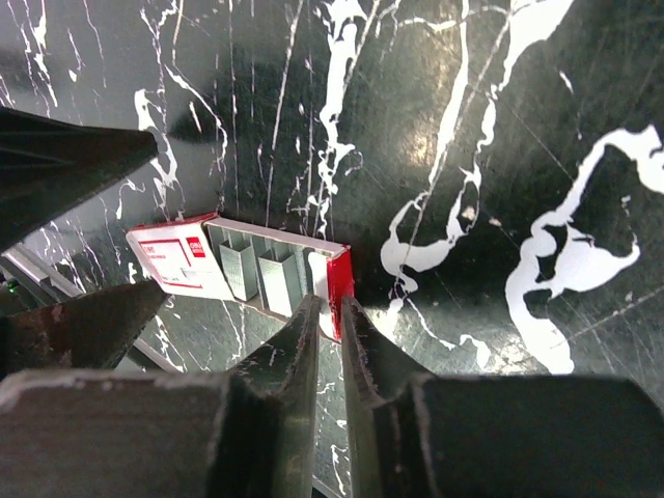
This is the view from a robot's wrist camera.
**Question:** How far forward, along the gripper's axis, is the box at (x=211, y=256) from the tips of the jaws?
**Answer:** The box at (x=211, y=256): 3.0 centimeters.

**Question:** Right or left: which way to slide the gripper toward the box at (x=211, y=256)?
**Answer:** It's left for the box at (x=211, y=256).

